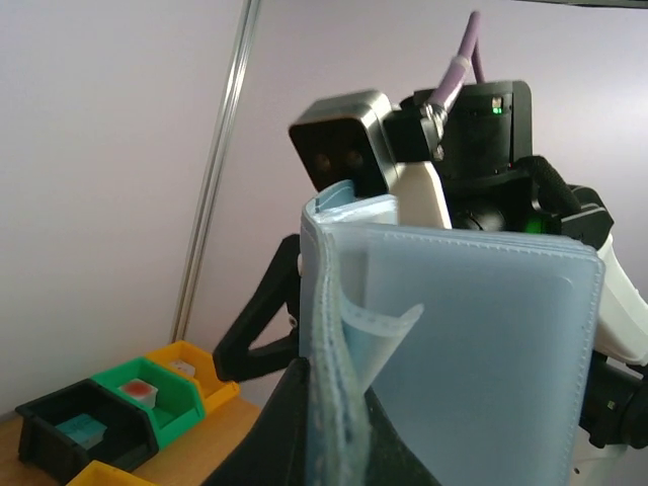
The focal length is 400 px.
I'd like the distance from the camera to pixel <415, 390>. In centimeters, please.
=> 10.0 cm
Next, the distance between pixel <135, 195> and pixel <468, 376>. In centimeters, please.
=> 78.2 cm
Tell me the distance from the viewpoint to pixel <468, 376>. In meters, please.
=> 0.097 m
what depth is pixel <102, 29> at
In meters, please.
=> 0.612 m
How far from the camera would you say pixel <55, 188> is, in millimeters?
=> 617 mm
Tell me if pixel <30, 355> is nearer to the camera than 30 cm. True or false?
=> false
